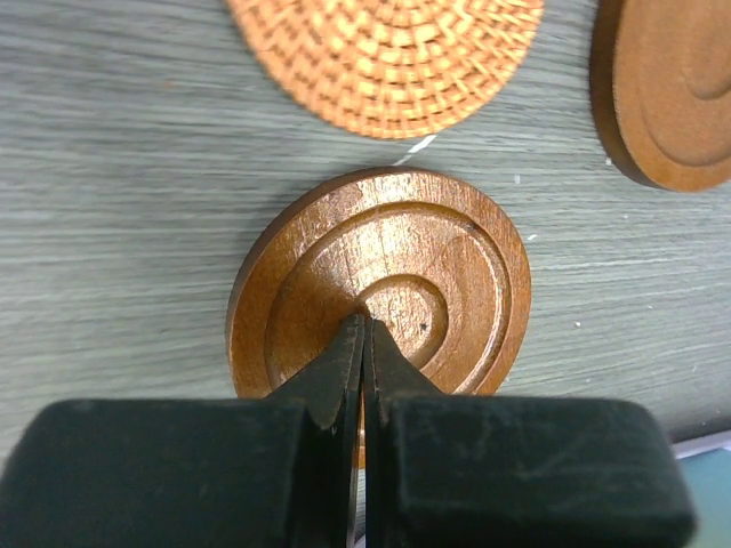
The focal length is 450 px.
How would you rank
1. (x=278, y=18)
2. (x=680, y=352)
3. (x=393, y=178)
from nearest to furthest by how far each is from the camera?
(x=278, y=18) → (x=393, y=178) → (x=680, y=352)

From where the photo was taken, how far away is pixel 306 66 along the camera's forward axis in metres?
0.118

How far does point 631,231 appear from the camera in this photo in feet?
0.619

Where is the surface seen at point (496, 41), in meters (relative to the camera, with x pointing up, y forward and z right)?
(0.070, 0.133, 0.039)

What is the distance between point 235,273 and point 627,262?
165 millimetres

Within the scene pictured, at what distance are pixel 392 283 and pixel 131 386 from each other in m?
0.086

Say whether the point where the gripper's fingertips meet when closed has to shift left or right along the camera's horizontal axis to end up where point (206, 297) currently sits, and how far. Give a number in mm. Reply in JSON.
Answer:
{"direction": "left", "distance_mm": 46}

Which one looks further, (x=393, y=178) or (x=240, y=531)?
(x=393, y=178)

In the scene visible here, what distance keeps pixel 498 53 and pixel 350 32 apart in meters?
0.047

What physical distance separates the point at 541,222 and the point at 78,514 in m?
0.169

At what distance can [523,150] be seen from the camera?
0.511ft

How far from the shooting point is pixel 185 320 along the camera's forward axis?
13.4 centimetres

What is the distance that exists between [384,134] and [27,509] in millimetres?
119

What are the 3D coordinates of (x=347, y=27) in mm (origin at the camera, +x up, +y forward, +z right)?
(66, 117, -5)

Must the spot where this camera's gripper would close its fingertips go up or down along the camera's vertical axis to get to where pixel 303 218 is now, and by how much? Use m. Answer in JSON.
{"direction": "up", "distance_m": 0.033}

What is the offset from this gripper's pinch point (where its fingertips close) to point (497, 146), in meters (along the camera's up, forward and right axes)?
(0.061, 0.002, 0.047)

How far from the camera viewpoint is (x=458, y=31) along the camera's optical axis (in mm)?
128

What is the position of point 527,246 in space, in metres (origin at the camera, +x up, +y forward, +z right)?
(0.011, 0.171, 0.062)

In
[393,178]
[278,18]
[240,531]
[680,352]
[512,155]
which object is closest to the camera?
[240,531]

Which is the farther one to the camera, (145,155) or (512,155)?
(512,155)

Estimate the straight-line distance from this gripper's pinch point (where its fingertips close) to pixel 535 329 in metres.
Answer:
0.083

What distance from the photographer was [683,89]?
163mm

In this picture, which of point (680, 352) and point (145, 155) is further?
point (680, 352)

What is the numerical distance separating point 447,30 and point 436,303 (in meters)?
0.083

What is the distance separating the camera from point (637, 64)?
0.150 meters

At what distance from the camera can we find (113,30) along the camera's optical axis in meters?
0.104

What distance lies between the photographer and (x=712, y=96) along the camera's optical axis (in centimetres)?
16.8
